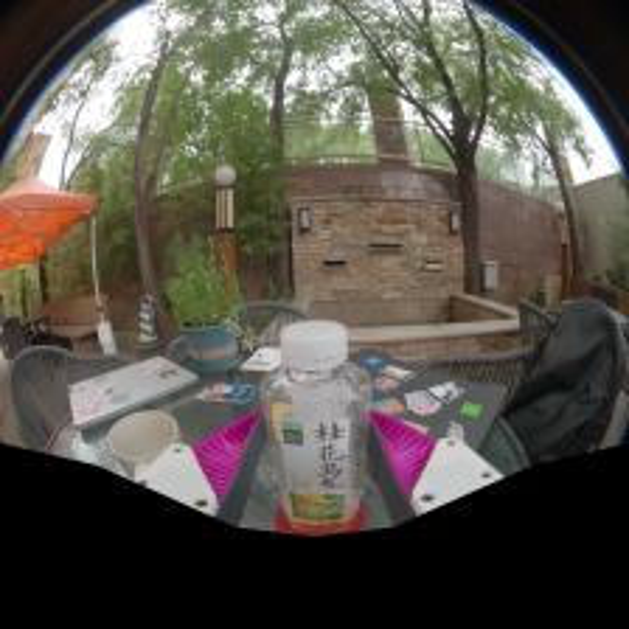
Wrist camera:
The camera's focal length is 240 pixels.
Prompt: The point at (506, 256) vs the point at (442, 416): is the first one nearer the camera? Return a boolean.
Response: False

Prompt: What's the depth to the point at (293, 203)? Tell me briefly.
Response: Somewhere near 10.1 feet.

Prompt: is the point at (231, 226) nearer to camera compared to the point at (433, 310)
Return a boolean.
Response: True

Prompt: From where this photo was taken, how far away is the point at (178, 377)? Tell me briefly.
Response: Maybe 1.5 feet.

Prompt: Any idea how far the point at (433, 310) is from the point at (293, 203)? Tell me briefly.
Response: 7.8 feet

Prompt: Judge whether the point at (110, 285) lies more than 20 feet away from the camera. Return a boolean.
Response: False

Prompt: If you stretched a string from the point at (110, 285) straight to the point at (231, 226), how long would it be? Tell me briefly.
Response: About 8.3 feet, straight-line.

